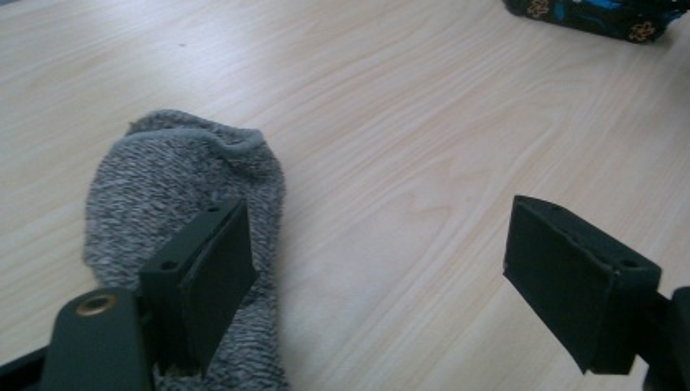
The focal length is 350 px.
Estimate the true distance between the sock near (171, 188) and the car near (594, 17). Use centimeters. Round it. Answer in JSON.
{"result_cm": 37}
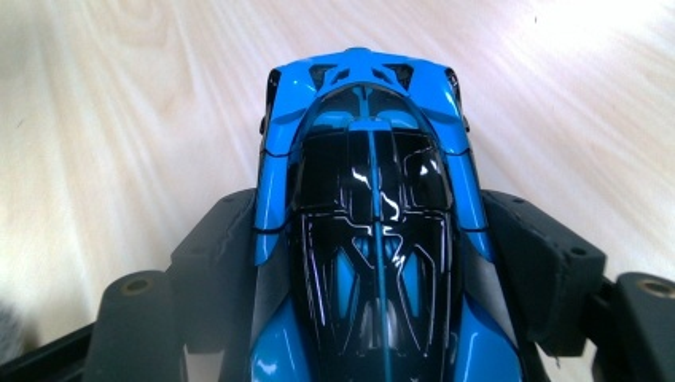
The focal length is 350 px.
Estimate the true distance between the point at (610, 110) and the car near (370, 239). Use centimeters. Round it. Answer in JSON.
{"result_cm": 18}
